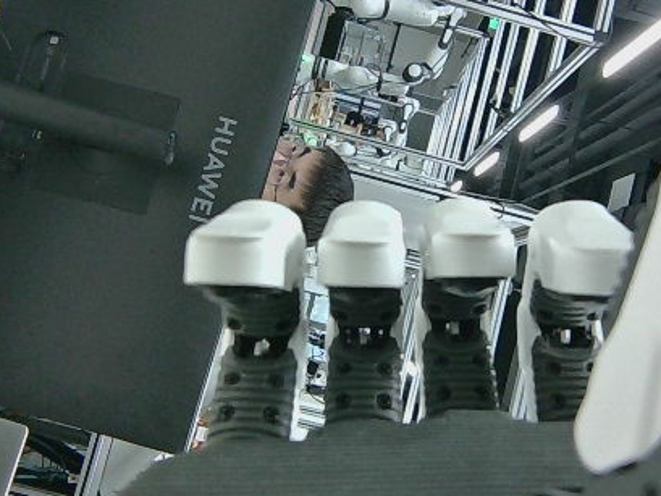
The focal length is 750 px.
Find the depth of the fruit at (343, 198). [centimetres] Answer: fruit not visible
